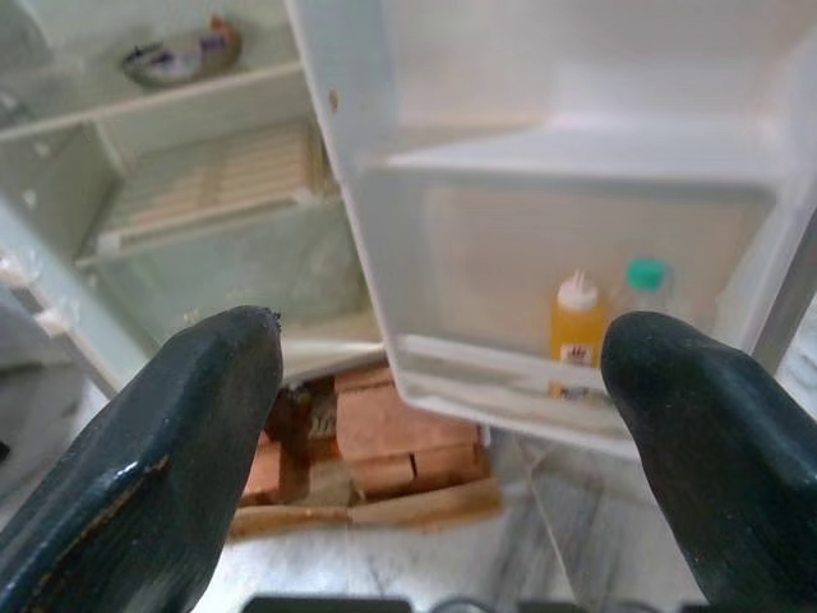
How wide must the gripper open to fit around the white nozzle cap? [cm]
About 4cm.

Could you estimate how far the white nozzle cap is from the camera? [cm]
About 54cm.

